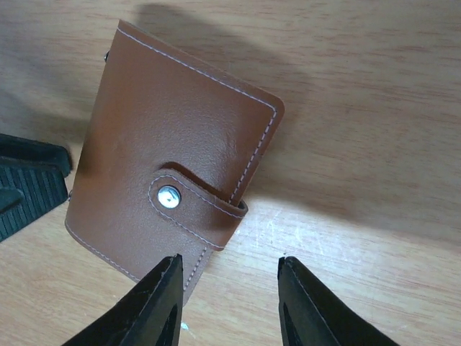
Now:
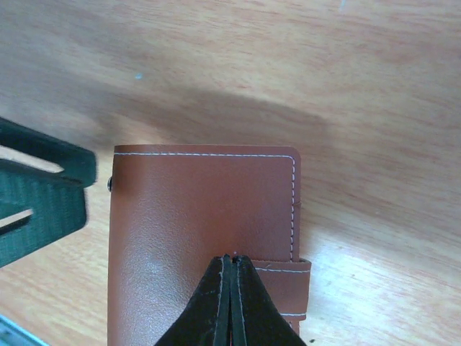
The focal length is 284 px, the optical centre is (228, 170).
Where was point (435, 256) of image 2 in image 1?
[357, 297]
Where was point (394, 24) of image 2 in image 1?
[280, 83]
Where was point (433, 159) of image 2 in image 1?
[340, 210]
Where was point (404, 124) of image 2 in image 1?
[307, 179]
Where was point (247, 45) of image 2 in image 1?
hidden
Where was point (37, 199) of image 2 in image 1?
moved
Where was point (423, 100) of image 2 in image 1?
[321, 155]
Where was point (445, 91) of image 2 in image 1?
[339, 146]
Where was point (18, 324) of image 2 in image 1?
out of view
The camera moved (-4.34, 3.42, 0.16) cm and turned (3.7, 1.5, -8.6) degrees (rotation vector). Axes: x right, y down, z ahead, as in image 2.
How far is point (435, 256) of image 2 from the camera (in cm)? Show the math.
Match in image 1: (357, 297)
Lens distortion: small
Without the rotation = (357, 297) rotated by (-3.7, -1.5, 8.6) degrees = (330, 336)
Shift in x = 330 - 435 = -105 px
Pixels from centre = 330 - 228 = 102 px
Depth = (focal length * move right - pixels from centre * move ahead) / shift = (284 * (-4.34) - 102 * 0.16) / (-105) = (-1232.56 - 16.32) / (-105) = -1248.88 / (-105) = 11.9 cm
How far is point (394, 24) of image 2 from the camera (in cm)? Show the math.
Match in image 1: (280, 83)
Lens distortion: small
Without the rotation = (280, 83) rotated by (-3.7, -1.5, 8.6) degrees = (282, 111)
Shift in x = 282 - 394 = -112 px
Pixels from centre = 282 - 228 = 54 px
Depth = (focal length * move right - pixels from centre * move ahead) / shift = (284 * (-4.34) - 54 * 0.16) / (-112) = (-1232.56 - 8.64) / (-112) = -1241.2 / (-112) = 11.1 cm
